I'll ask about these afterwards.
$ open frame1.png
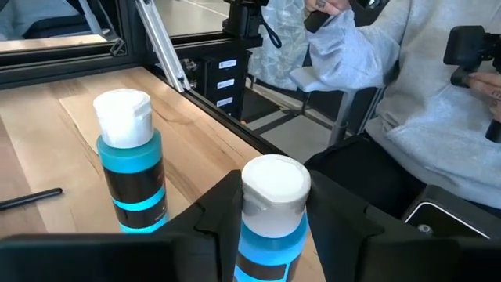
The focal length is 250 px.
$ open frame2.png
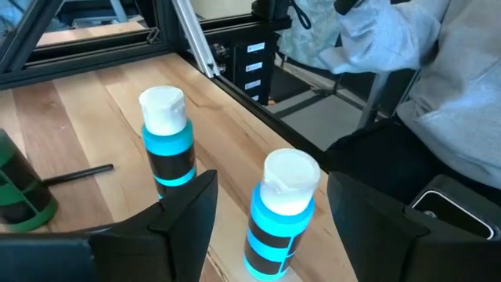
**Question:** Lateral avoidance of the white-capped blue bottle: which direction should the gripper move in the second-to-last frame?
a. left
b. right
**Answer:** b.

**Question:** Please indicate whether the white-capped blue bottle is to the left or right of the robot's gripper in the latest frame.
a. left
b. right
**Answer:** a.

